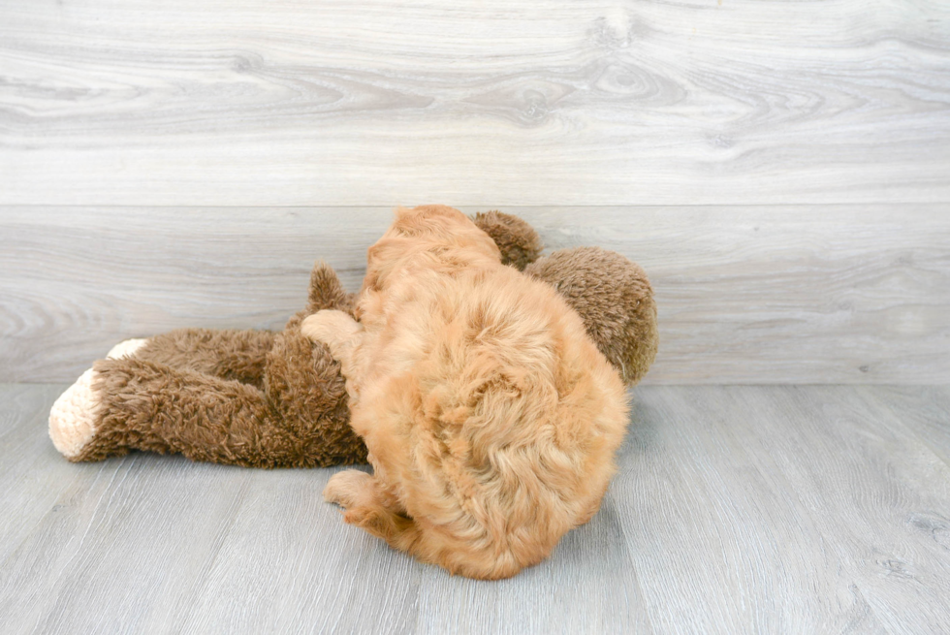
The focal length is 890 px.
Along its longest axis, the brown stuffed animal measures forty-nine centimetres.
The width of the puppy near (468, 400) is nineteen centimetres.
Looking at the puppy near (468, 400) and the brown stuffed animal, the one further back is the brown stuffed animal.
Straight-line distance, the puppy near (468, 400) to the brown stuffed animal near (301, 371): twenty centimetres.
